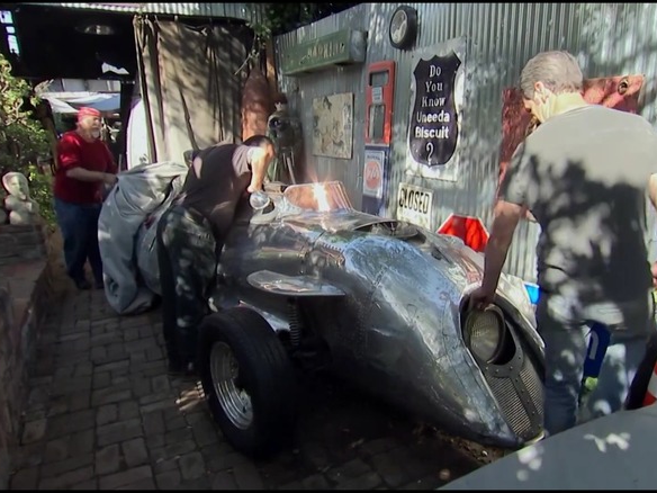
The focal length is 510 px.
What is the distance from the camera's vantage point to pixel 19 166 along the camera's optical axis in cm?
607

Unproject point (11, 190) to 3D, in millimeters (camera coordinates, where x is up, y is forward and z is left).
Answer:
(589, 5582, 3332)

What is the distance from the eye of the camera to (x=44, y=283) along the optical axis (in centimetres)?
516

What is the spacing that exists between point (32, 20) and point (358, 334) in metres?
7.58

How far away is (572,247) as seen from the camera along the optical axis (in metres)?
1.99

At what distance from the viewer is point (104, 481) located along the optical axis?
255 cm

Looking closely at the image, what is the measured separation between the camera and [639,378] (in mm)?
2390

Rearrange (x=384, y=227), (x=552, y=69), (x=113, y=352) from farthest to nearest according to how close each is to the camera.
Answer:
(x=113, y=352) → (x=384, y=227) → (x=552, y=69)

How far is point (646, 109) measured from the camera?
9.58 feet

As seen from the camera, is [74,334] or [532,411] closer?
[532,411]

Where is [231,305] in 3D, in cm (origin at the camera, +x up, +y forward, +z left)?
(-40, 345, 65)

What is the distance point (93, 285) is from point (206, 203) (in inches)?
122

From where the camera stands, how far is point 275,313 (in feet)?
10.1

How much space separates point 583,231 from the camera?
1.96m

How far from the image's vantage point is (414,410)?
7.68 ft

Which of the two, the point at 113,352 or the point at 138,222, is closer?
the point at 113,352

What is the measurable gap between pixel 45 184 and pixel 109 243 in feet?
8.25

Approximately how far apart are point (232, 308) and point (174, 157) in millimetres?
5222

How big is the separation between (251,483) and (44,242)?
4.29m

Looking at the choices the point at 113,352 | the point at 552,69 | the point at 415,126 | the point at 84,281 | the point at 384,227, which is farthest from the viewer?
the point at 84,281

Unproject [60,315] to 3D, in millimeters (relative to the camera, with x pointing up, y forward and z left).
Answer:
(-660, 5014, 2550)

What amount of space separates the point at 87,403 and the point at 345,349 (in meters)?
1.85
